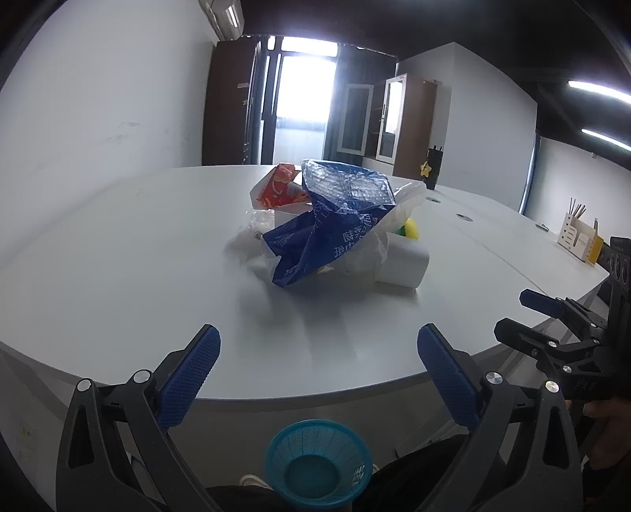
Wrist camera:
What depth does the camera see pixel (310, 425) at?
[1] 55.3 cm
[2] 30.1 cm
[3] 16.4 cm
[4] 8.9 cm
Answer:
1
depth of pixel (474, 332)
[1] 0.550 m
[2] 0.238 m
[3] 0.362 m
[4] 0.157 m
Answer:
2
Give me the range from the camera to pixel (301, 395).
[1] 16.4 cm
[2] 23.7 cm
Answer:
1
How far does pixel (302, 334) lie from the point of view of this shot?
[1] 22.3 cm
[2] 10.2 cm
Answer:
1
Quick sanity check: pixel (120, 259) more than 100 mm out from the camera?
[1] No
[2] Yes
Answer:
2
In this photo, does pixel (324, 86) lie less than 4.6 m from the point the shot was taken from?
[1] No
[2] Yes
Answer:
2
